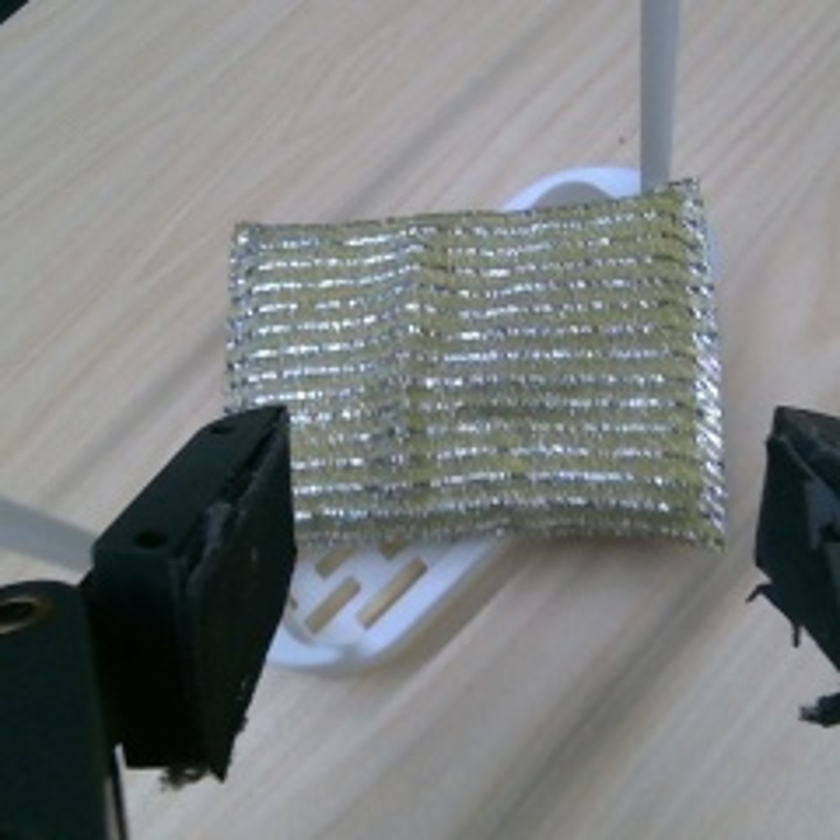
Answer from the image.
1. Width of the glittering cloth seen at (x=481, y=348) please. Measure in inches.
About 3.1 in across.
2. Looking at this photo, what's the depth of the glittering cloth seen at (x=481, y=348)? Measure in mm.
Close to 184 mm.
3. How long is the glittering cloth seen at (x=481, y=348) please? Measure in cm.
Probably 12.1 cm.
